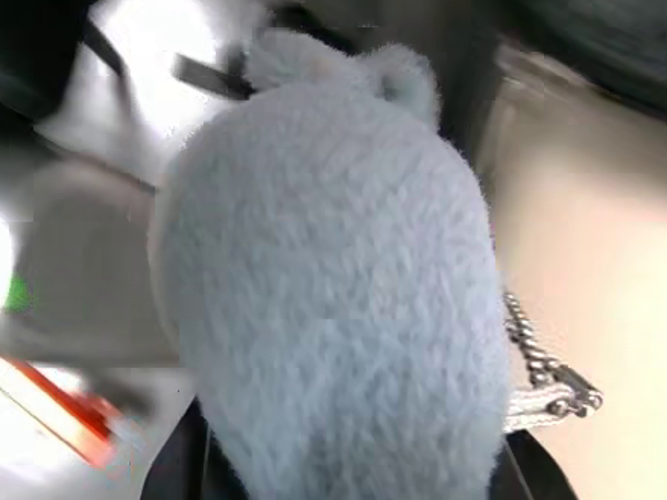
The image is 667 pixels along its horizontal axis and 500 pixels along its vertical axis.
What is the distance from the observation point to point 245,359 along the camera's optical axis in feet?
0.196

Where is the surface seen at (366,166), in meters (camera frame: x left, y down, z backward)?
(-0.003, -0.009, -0.064)

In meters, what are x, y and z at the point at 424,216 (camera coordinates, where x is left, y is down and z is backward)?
(-0.009, -0.003, -0.064)

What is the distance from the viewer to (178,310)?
2.52 inches

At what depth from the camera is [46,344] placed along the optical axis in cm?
21.3

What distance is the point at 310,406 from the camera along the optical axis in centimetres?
5.9

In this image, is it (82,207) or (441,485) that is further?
(82,207)

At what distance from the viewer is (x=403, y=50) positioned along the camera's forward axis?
97 millimetres

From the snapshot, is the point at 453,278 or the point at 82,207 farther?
the point at 82,207

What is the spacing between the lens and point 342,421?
0.192 ft

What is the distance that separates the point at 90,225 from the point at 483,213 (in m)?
0.184

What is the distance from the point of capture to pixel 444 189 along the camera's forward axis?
2.60 inches

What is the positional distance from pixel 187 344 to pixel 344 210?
2.2cm

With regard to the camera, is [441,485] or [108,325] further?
[108,325]

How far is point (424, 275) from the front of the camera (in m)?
0.062

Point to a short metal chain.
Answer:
(543, 377)
